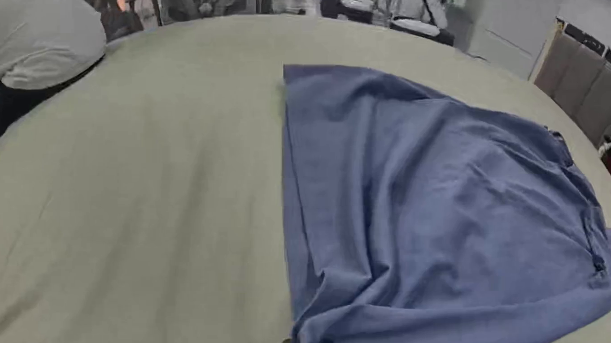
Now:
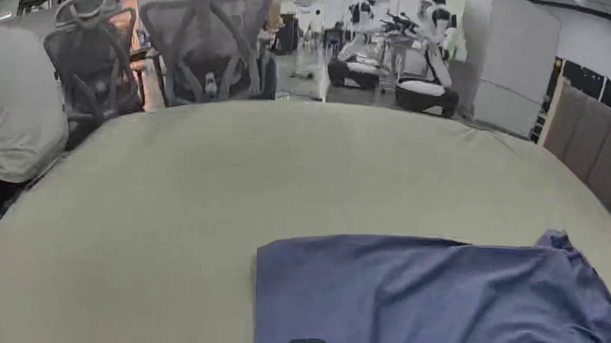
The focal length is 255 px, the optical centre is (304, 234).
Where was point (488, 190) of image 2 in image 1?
[475, 89]
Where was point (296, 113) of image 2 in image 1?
[298, 21]
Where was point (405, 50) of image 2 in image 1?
out of view
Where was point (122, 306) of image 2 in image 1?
[139, 135]
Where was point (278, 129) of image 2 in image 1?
[279, 31]
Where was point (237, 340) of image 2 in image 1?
[256, 140]
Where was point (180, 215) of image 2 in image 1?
[194, 78]
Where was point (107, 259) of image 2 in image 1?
[122, 112]
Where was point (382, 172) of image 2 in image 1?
[377, 60]
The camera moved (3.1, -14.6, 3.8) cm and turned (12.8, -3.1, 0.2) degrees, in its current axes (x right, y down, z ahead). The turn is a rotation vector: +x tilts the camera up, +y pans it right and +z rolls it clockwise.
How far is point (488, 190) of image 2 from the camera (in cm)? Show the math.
In image 1: (475, 89)
Lens distortion: too large to triangulate
Depth: about 46.8 cm
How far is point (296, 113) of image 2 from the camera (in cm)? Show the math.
In image 1: (298, 21)
Lens distortion: too large to triangulate
Depth: about 71.7 cm
